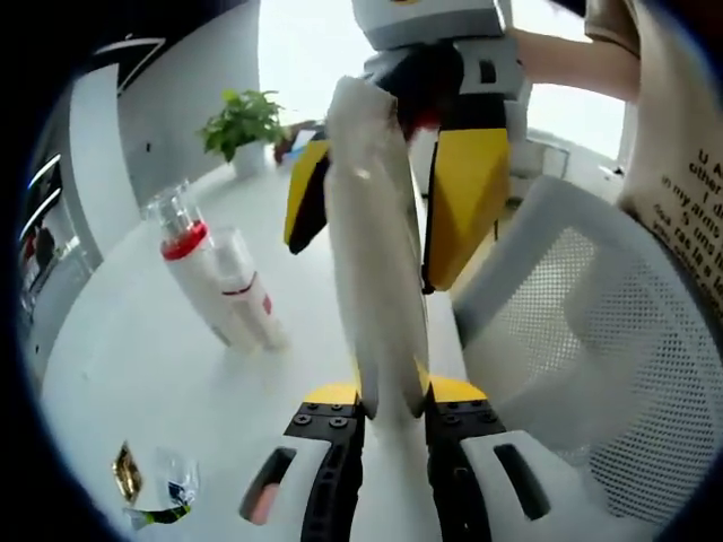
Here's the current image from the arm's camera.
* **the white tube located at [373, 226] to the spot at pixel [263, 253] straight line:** 33.1 cm
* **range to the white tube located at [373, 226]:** 5.9 cm
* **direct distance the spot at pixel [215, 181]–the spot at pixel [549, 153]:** 257.7 cm
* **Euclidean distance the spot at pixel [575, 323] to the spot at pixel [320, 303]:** 25.3 cm
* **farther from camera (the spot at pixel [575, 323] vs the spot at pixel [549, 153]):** The spot at pixel [549, 153]
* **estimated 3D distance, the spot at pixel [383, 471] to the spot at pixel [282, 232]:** 37.4 cm
